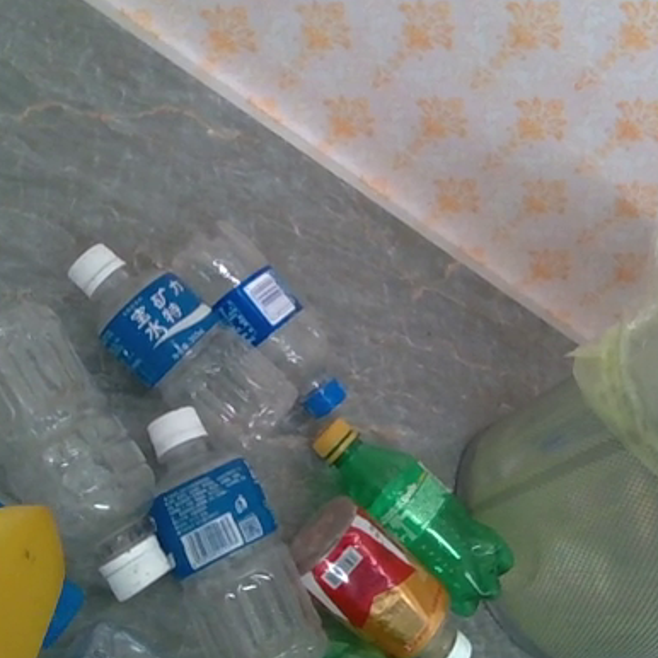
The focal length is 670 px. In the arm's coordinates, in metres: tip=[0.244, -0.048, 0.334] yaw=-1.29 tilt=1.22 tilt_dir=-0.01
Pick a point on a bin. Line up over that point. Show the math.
Bin: pixel (655, 474)
Spot straight below the gripper: below the image
Offset right in the image ≈ 0.308 m
Offset up in the image ≈ 0.133 m
Image right, in the arm's axes = (cos(yaw), sin(yaw)) = (cos(-1.29), sin(-1.29)) = (0.277, -0.961)
Image up, in the arm's axes = (-sin(yaw), cos(yaw)) = (0.961, 0.277)
Move = offset right × image right + offset up × image up = 0.308 × (0.277, -0.961) + 0.133 × (0.961, 0.277) = (0.213, -0.259) m
Target = tip + move = (0.244, -0.048) + (0.213, -0.259) = (0.457, -0.307) m
Length of the move = √(0.213² + (-0.259)²) = 0.335 m
Lined up before the move (within 0.02 m)? 0.335 ≥ 0.02, so no
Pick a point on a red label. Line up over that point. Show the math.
Red label: pixel (369, 578)
Spot straight below the gripper: below the image
Offset right in the image ≈ 0.190 m
Offset up in the image ≈ 0.082 m
Image right, in the arm's axes = (cos(yaw), sin(yaw)) = (cos(-1.29), sin(-1.29)) = (0.277, -0.961)
Image up, in the arm's axes = (-sin(yaw), cos(yaw)) = (0.961, 0.277)
Move = offset right × image right + offset up × image up = 0.190 × (0.277, -0.961) + 0.082 × (0.961, 0.277) = (0.131, -0.160) m
Target = tip + move = (0.244, -0.048) + (0.131, -0.160) = (0.375, -0.208) m
Length of the move = √(0.131² + (-0.160)²) = 0.207 m
Lined up before the move (within 0.02 m)? 0.207 ≥ 0.02, so no
